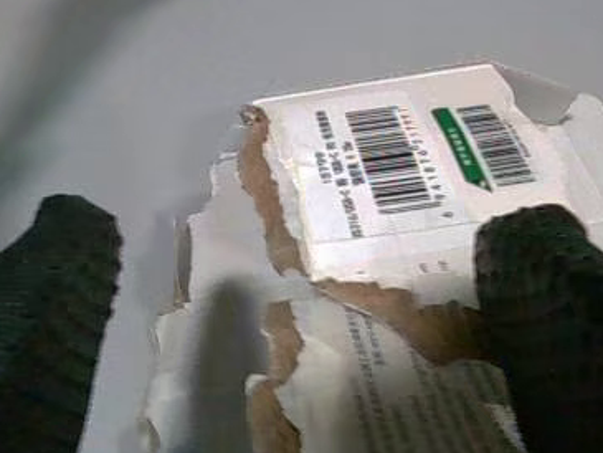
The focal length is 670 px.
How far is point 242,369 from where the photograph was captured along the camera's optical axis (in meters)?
0.13

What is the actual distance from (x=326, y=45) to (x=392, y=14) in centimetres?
2.8

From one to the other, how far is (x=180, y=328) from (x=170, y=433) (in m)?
0.02

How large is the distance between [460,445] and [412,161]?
0.06 meters

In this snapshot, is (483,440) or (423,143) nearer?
(483,440)

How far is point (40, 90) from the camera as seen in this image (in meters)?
0.24

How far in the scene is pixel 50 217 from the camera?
0.308 ft

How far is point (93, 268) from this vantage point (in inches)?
3.41

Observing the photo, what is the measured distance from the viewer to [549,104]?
194 millimetres

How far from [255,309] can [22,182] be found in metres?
0.11

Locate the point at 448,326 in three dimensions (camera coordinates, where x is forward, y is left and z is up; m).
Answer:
(0.121, -0.025, -0.017)

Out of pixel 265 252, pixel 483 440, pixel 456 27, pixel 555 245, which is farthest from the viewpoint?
pixel 456 27

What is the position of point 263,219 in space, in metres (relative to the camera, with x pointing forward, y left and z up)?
(0.142, 0.008, 0.002)

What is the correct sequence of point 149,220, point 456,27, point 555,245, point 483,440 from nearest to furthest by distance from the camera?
point 555,245 → point 483,440 → point 149,220 → point 456,27

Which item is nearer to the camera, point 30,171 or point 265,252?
point 265,252

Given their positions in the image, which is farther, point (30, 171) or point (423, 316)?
point (30, 171)

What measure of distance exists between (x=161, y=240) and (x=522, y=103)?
0.360 feet

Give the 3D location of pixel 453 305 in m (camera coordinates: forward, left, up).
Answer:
(0.124, -0.027, -0.014)

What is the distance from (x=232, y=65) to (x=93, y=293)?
0.16 metres

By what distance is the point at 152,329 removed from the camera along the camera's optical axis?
163 mm

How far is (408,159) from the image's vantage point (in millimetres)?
150

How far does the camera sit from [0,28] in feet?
0.92

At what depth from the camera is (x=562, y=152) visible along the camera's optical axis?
182 mm
